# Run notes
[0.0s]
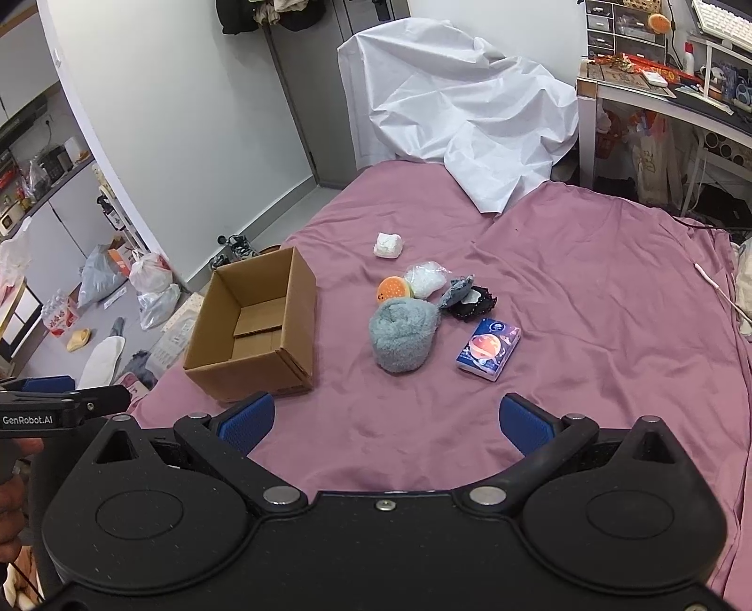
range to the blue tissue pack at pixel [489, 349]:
390mm.
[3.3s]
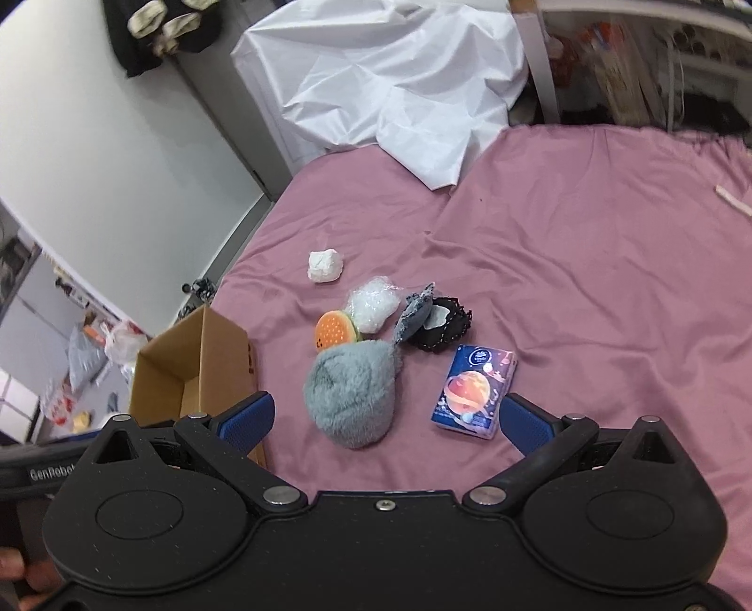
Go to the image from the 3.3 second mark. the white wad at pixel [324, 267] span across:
46mm.
